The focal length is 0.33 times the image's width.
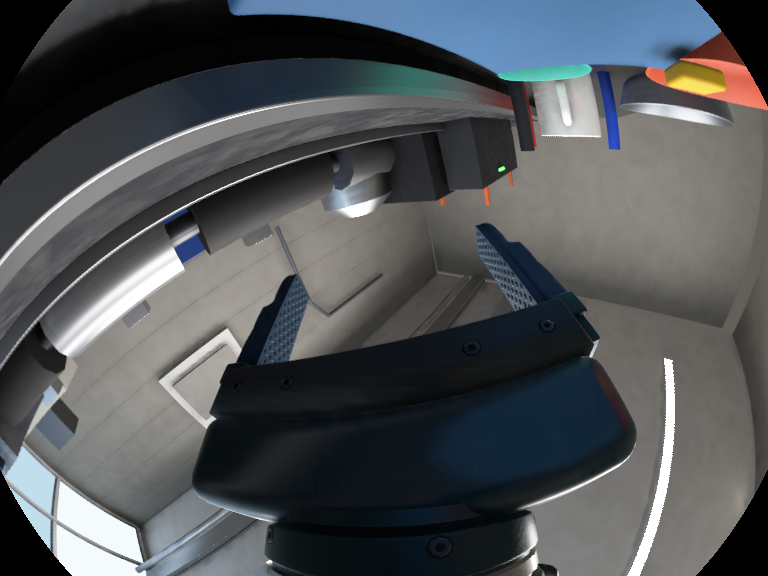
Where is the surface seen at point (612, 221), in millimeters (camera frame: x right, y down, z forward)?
(3762, -1095, 2924)

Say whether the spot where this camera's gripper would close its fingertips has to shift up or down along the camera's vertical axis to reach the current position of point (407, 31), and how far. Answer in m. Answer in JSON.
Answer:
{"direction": "up", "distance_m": 0.056}

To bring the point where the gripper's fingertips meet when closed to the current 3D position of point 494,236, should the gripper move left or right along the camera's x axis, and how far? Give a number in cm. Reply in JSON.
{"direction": "right", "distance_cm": 5.5}

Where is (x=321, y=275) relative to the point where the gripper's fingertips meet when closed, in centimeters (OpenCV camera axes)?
(-95.6, -17.6, 367.8)

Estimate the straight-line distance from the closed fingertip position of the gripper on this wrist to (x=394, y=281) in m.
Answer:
4.95

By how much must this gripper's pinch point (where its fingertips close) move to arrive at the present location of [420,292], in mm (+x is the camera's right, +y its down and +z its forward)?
(818, 116, 5554)

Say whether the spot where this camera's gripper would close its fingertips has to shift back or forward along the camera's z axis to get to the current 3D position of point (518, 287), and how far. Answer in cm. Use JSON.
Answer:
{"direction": "back", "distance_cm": 5.8}

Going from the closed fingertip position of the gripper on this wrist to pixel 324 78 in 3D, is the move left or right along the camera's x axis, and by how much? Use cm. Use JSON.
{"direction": "left", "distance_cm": 2.9}

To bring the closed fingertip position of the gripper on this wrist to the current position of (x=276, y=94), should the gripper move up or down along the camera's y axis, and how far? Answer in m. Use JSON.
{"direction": "up", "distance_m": 0.063}

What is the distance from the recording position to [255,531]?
187.7 cm

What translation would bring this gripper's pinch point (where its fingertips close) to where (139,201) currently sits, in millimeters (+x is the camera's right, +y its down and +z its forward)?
(-257, -75, 17)

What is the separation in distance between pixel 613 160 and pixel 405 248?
4268mm

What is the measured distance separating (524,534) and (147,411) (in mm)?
3987

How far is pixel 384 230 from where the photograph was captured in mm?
4648

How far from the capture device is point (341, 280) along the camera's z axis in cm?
413.0

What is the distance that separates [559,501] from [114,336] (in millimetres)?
5190

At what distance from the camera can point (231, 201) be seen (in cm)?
44.0

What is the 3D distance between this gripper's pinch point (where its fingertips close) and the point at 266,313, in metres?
0.07

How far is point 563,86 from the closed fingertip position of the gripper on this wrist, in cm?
26.9

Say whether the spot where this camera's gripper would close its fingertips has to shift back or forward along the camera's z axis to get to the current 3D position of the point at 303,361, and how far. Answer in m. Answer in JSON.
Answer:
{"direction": "back", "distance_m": 0.081}
